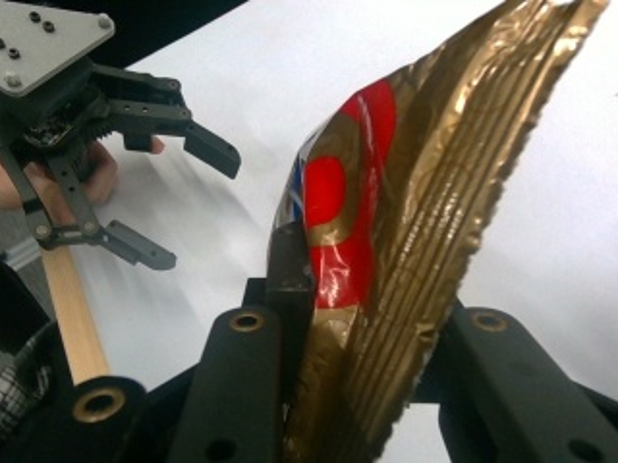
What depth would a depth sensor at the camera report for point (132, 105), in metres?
0.252 meters
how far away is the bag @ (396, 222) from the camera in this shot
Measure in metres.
0.064 meters
